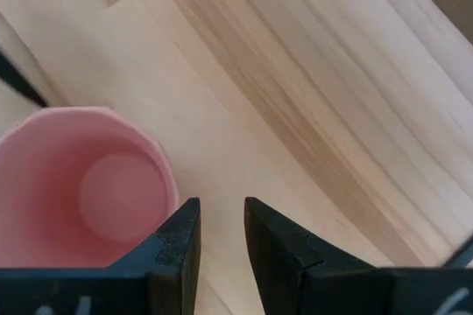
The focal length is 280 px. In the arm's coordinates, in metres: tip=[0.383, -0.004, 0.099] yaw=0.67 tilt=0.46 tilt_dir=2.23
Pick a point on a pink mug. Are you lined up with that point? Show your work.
Pink mug: pixel (73, 197)
Going straight down, the gripper lands at: (212, 197)
Offset right in the image ≈ -0.100 m
Offset up in the image ≈ 0.000 m
Image right, in the arm's axes = (cos(yaw), sin(yaw)) = (cos(0.67), sin(0.67)) = (0.784, 0.621)
Image up, in the arm's axes = (-sin(yaw), cos(yaw)) = (-0.621, 0.784)
Move = offset right * image right + offset up * image up = -0.100 * (0.784, 0.621) + 0.000 * (-0.621, 0.784) = (-0.078, -0.062) m
Target = tip + move = (0.383, -0.004) + (-0.078, -0.062) = (0.305, -0.066) m
Distance to move = sqrt((-0.078)^2 + (-0.062)^2) = 0.100 m
Lined up (within 0.02 m)? 0.100 >= 0.02, so no
